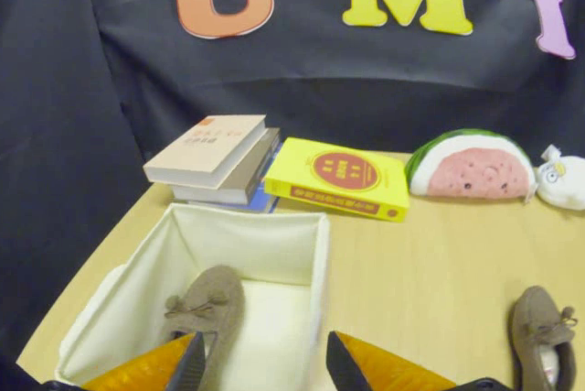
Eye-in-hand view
**Which of the yellow book and the box at pixel 271,245 is the camera farther from?**
The yellow book.

**Measure the yellow book for me, longest side. No need to be exact.**
26 centimeters.

